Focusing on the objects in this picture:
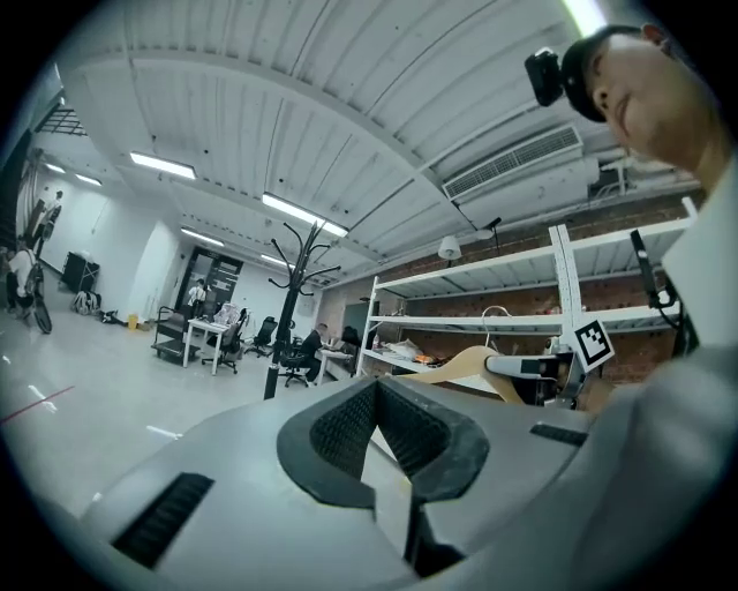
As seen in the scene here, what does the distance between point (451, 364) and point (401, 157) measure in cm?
166.7

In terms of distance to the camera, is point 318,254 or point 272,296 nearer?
point 318,254

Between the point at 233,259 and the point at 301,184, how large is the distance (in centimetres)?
465.7

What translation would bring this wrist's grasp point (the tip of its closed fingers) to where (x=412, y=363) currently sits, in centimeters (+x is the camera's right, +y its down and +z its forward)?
(36.9, 59.0, 142.2)

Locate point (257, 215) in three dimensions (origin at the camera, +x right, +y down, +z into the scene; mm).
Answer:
(-2204, -1524, 2848)

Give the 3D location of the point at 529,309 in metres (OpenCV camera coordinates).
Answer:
(1.436, 0.146, 1.258)

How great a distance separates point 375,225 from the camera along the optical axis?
268.9 cm

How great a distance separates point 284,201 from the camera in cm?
185.9

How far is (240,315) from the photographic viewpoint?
2719 millimetres

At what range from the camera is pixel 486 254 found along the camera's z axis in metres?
1.79

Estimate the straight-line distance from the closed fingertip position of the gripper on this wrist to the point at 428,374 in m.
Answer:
0.17

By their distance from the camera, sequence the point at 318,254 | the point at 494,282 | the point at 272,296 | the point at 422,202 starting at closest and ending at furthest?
the point at 494,282
the point at 422,202
the point at 318,254
the point at 272,296

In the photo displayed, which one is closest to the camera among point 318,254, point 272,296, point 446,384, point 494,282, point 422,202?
point 494,282

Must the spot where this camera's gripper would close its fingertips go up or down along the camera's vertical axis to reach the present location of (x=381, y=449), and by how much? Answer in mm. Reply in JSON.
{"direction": "down", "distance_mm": 1572}

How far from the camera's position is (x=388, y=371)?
2.51m

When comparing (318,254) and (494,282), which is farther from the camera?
(318,254)

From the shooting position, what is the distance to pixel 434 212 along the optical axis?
2.13 meters

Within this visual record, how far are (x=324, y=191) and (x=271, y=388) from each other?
7.572 ft

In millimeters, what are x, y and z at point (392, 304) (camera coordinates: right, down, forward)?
(348, 170, 2863)

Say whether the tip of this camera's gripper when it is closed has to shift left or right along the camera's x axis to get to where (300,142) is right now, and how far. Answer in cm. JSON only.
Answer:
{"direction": "left", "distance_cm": 75.4}

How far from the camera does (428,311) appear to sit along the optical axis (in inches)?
89.25

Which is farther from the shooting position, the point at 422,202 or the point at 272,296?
the point at 272,296

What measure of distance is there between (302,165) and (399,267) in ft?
7.18

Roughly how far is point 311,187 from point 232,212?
2.21 meters

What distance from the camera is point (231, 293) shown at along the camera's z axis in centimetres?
476.7

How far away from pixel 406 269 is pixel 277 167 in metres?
2.44

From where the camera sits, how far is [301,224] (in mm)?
2741
